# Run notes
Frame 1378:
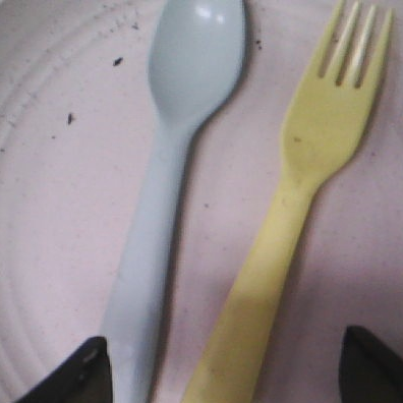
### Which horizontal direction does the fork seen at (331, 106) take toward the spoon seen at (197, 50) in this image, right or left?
Left

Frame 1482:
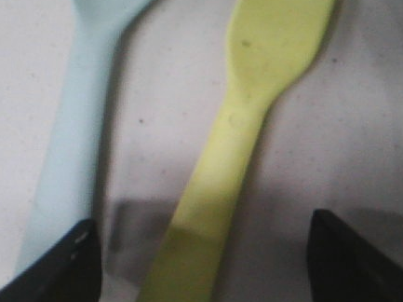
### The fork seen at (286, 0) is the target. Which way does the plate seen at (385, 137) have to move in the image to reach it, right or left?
Left

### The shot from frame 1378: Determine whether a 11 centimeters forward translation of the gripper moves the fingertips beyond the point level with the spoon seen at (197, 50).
Yes

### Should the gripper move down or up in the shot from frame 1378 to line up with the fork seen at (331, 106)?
Up

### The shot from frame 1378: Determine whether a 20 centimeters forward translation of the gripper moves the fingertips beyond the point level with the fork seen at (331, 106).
Yes

